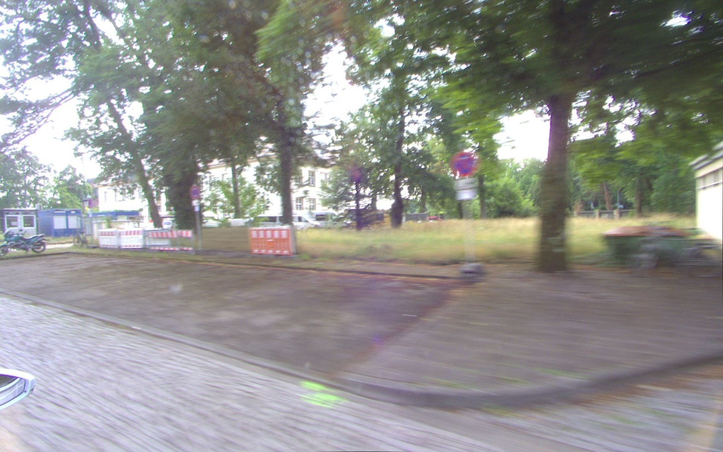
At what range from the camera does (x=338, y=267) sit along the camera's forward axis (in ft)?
35.1

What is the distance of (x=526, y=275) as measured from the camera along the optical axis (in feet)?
26.2

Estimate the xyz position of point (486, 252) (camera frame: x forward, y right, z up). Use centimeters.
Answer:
(1081, 363, -56)

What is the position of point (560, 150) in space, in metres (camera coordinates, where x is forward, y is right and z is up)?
(8.12, 4.37, 1.74)

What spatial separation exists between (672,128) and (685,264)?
22.9ft

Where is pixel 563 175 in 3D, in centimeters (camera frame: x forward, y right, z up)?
(809, 441, 120)

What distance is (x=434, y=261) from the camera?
1071cm

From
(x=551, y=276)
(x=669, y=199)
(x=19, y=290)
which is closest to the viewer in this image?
(x=551, y=276)

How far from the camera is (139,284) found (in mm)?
9466

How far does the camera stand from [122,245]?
805 inches

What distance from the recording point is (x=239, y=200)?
32571 mm

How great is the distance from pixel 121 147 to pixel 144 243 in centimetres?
516

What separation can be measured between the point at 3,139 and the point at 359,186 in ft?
80.5

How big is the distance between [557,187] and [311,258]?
7.85 m

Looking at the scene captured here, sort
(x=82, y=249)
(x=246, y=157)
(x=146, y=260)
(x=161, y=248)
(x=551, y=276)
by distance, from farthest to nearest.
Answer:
(x=246, y=157)
(x=82, y=249)
(x=161, y=248)
(x=146, y=260)
(x=551, y=276)

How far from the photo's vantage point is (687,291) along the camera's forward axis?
21.0 ft

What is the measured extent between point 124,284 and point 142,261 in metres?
5.70

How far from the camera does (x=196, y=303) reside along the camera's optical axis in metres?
7.28

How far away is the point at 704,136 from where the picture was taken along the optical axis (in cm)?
1109

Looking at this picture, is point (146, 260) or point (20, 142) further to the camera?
point (20, 142)

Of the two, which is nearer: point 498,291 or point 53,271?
point 498,291

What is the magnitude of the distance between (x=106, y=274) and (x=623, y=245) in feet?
47.9

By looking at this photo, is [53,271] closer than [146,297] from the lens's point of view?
No
